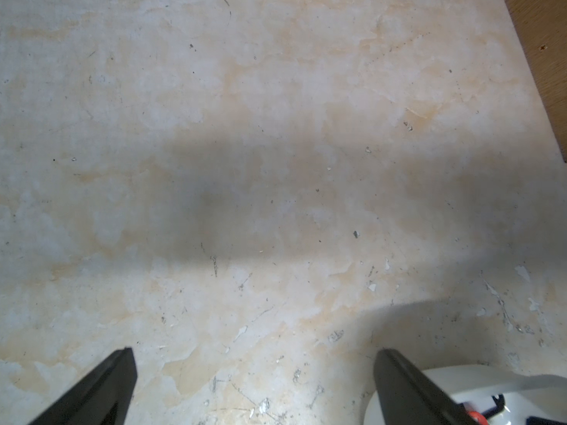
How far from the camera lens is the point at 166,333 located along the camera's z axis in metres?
0.193

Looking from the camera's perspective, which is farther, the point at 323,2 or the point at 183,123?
the point at 323,2

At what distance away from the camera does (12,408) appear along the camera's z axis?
0.531ft

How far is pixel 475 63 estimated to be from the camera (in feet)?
1.031

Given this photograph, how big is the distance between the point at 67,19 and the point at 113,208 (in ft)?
0.576

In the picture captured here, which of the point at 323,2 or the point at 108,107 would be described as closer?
the point at 108,107

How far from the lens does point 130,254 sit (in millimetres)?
197

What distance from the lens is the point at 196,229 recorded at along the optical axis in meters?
0.212

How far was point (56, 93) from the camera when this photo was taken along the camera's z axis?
0.208 meters

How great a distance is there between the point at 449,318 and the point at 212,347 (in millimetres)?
213

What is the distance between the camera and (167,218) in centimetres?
20.9

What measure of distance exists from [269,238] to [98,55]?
220 mm

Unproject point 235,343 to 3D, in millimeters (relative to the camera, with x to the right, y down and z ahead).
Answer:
(-39, 98, 202)

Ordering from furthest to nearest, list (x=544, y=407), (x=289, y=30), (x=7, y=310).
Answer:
(x=289, y=30), (x=544, y=407), (x=7, y=310)

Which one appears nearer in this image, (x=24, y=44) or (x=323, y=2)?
(x=24, y=44)

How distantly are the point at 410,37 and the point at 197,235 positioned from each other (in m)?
0.307

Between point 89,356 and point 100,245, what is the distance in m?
0.077

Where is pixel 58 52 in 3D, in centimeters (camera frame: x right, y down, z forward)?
(-20.2, -13.4, 21.5)

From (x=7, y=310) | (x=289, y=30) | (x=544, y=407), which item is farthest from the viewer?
(x=289, y=30)

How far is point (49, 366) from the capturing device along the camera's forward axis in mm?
171

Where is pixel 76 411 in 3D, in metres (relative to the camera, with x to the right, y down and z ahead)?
(-0.054, 0.048, 0.062)

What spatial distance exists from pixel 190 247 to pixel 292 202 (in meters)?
0.096

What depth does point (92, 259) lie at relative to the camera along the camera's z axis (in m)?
0.190
